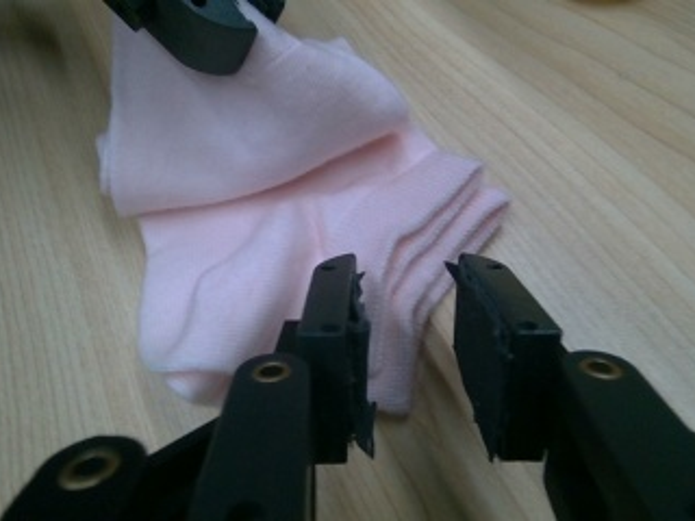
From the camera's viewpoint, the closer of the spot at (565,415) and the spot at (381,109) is the spot at (565,415).
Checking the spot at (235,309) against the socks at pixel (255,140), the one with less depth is the spot at (235,309).
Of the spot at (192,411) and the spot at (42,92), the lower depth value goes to the spot at (192,411).
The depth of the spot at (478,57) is 160 millimetres.
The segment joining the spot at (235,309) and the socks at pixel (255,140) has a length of 47 millimetres.
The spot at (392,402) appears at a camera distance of 110 millimetres.
